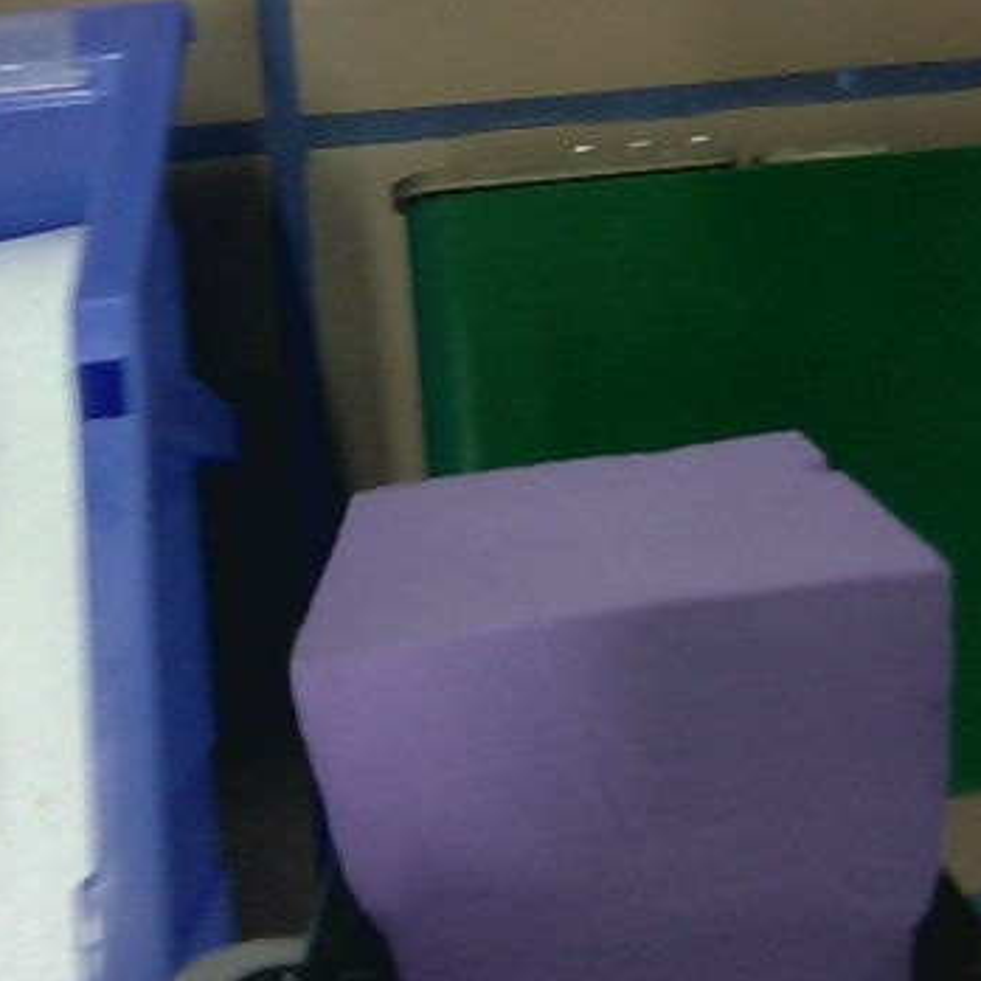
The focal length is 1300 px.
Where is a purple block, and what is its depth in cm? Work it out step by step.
Pixel: (639, 765)
Endpoints: (307, 753), (948, 753)
Apparent size = 948 - 307 = 641 px
Physical size ≈ 6.0 cm
Distance from the camera = focal length * physical size / apparent size = 1300 * 6.0 / 641 = 12.2 cm
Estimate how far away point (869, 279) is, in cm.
31.1
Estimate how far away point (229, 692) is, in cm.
35.5
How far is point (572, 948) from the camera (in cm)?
12.5
